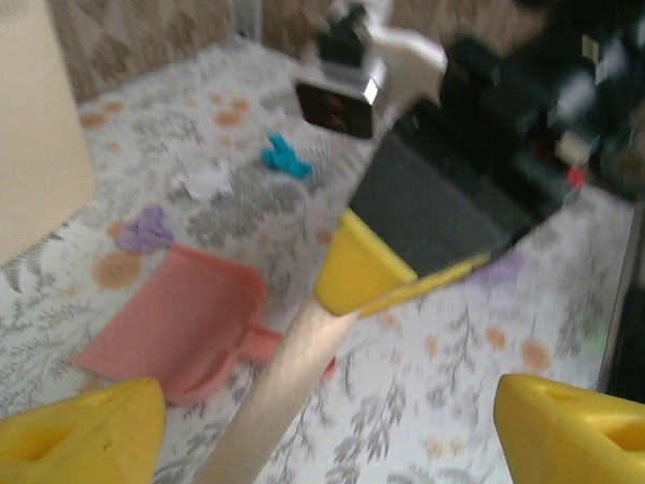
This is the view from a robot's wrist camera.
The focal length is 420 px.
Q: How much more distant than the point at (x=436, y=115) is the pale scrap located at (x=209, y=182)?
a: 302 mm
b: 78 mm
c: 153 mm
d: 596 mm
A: a
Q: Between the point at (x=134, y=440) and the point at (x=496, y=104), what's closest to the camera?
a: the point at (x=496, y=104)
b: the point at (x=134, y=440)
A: b
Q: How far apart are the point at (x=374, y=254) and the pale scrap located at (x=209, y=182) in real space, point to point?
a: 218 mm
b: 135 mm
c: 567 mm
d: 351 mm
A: d
